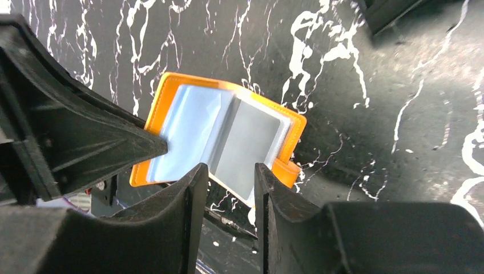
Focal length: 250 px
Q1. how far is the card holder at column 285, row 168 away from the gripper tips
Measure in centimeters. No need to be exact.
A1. 8

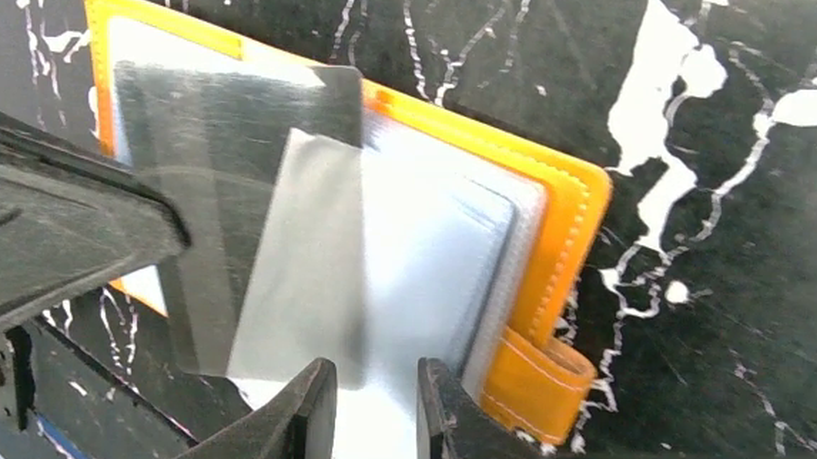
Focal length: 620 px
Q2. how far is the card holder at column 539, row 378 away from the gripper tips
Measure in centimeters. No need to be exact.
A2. 4

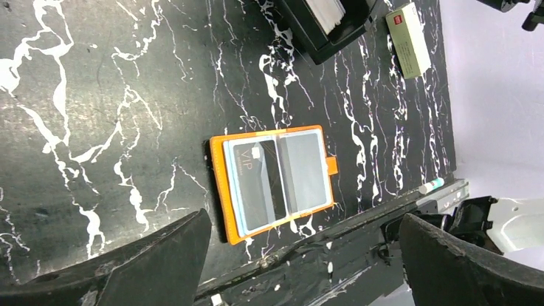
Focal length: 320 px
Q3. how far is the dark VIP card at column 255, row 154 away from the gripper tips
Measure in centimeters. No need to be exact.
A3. 19

